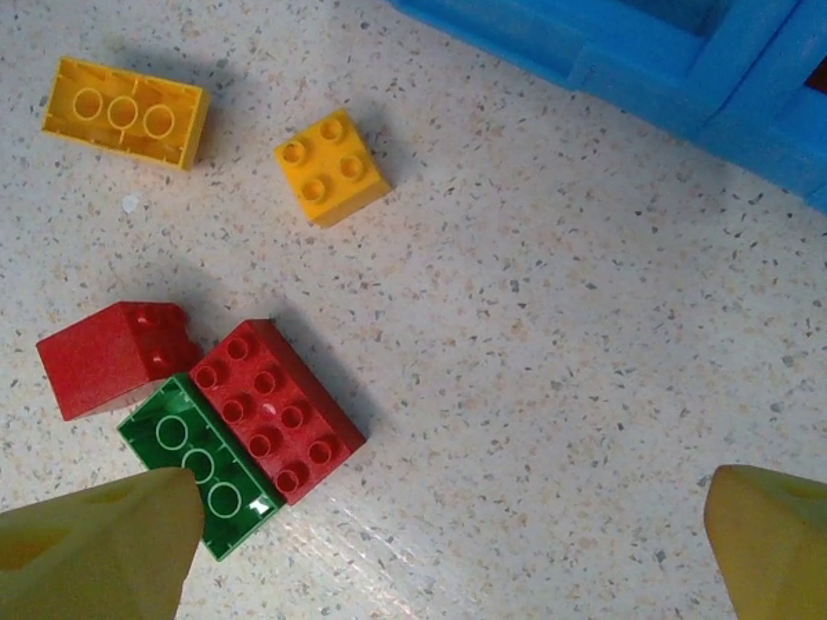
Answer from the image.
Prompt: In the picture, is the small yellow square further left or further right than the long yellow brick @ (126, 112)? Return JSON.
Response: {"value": "right"}

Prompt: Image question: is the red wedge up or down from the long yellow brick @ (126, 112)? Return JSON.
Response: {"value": "down"}

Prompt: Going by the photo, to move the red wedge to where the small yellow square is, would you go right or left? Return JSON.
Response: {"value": "right"}

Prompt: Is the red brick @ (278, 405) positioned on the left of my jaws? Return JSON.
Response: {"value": true}

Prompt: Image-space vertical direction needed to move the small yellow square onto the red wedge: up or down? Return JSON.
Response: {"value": "down"}

